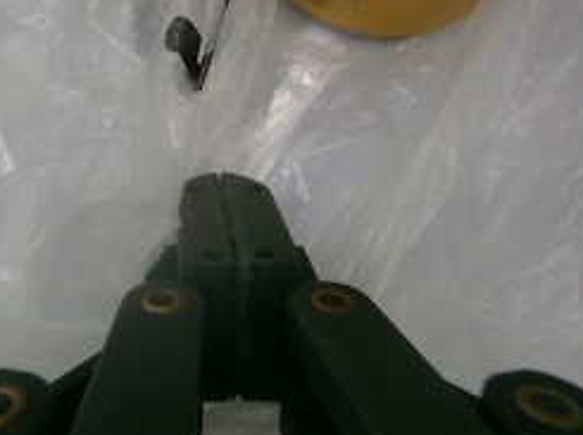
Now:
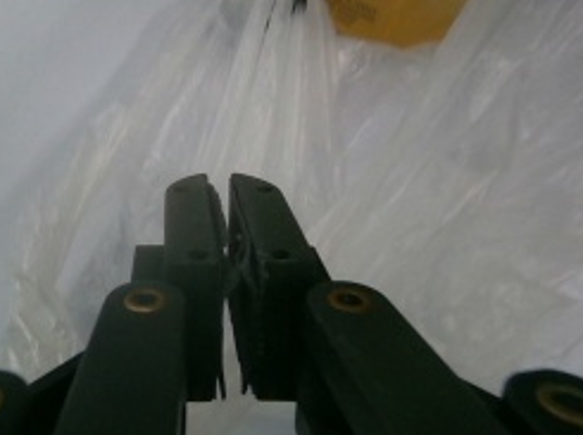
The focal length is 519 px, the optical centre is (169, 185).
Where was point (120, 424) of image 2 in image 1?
on the gripper
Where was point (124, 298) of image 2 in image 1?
on the gripper
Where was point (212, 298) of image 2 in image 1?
on the gripper
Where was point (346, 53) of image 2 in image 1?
[321, 51]
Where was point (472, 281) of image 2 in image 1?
hidden
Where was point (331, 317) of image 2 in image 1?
on the gripper
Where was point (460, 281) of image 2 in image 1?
hidden
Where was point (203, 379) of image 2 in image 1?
on the gripper
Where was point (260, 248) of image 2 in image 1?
on the gripper
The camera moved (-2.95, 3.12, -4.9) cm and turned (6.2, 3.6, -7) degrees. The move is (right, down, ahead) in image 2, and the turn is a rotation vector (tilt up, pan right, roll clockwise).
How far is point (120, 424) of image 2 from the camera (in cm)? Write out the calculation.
Match in image 1: it moves with the camera, so can't triangulate
Depth ≈ 5.0 cm
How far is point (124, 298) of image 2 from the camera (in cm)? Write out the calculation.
Match in image 1: it moves with the camera, so can't triangulate
Depth ≈ 7.0 cm
